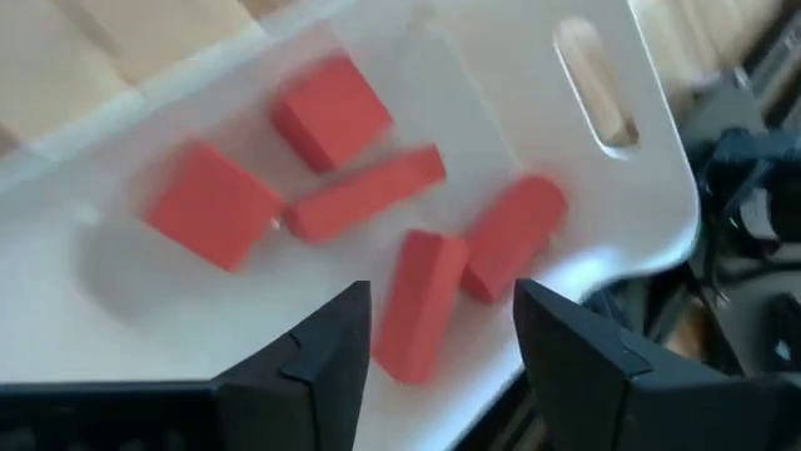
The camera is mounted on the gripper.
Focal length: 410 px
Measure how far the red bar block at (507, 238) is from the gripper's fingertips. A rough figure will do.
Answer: 9 cm
